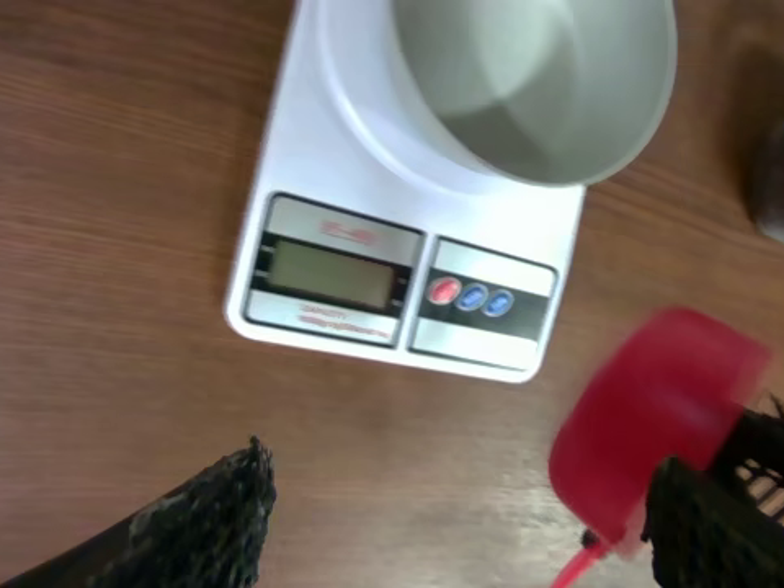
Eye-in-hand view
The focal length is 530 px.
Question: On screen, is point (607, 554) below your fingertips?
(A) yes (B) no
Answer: A

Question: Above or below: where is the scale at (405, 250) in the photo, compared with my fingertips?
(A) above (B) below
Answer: A

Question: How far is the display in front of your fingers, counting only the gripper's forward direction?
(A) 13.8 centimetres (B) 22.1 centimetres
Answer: A

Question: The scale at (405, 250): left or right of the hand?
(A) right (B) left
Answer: B

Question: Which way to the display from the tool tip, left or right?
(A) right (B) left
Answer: B

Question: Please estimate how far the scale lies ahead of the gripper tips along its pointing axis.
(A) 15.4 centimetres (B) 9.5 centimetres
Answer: A

